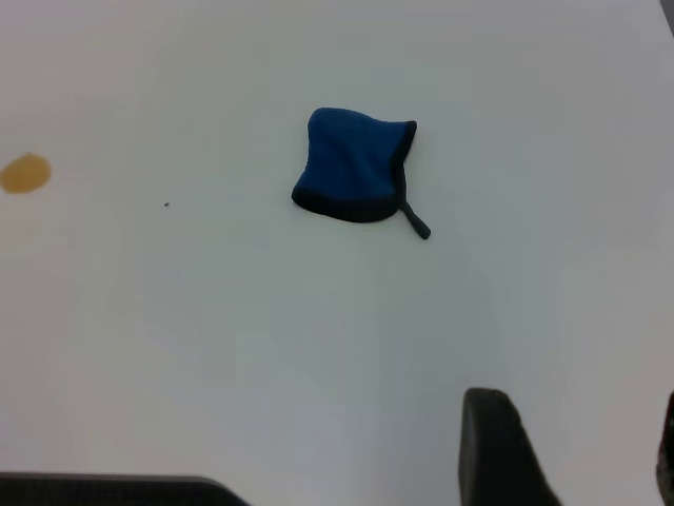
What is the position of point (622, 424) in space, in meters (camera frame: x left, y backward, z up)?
(-0.219, -0.485, -0.124)

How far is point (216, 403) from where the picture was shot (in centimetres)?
49.7

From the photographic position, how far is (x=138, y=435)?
1.589 ft

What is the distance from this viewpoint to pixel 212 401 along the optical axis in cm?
49.8

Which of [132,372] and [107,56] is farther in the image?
[107,56]

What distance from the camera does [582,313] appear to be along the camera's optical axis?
21.02 inches

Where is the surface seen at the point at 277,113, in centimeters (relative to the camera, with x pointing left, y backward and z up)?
(5.5, -66.0, 14.9)

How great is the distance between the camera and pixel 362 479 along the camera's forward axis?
465 millimetres

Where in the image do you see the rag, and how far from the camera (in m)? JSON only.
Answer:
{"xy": [351, 166], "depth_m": 0.602}

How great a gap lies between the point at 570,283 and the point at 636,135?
19.4 centimetres

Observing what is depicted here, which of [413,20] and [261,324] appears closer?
[261,324]

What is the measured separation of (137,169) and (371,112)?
0.240 meters

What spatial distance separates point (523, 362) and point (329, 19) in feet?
1.478

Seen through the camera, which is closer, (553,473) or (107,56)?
(553,473)

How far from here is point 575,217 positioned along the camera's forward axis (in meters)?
0.586

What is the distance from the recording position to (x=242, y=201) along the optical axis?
0.599 m

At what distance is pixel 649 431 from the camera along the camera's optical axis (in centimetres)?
48.2

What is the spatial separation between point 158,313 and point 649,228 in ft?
1.434
